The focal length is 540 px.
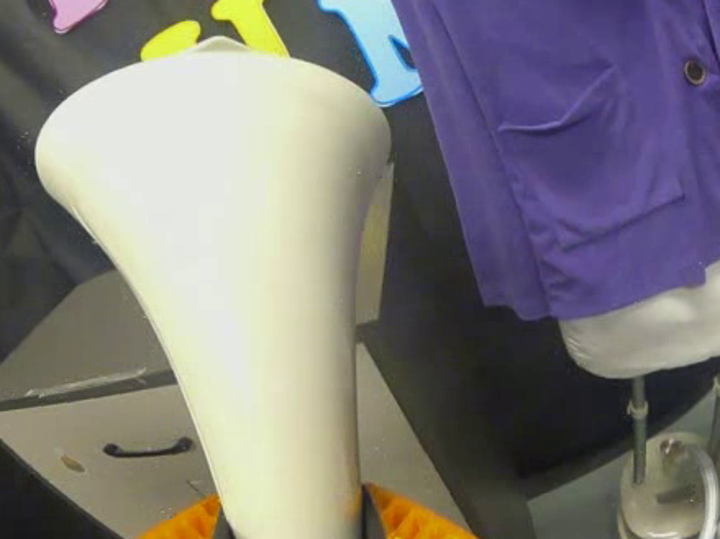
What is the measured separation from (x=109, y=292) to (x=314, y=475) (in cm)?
63.6

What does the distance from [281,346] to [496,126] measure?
41.2 centimetres

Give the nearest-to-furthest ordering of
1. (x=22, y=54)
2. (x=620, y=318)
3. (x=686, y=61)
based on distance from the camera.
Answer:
(x=686, y=61), (x=620, y=318), (x=22, y=54)

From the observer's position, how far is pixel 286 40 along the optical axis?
98.1 cm

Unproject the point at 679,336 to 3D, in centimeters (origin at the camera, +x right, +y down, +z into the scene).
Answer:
(34.0, 8.0, 49.1)

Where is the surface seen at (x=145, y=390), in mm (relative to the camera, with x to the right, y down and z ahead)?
(-182, 121, 424)

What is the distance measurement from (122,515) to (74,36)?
1.11 m

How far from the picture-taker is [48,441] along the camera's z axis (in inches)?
20.26

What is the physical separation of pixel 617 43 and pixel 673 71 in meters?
0.06

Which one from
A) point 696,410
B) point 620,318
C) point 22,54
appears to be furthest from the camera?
point 696,410

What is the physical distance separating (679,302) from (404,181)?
2.163 feet

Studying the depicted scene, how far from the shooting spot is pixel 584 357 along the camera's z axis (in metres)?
0.56

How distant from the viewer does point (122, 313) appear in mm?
558

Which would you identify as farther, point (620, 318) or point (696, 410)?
point (696, 410)

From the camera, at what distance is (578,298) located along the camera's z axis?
510 mm

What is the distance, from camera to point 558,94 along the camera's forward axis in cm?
43.7

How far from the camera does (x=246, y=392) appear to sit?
0.12m

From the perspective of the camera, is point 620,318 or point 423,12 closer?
point 423,12

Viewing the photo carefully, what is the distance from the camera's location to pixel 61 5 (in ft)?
3.08

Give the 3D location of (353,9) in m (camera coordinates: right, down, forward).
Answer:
(0.002, -0.569, 0.914)

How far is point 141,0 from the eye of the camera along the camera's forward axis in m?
0.96

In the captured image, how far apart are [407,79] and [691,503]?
109.9 centimetres
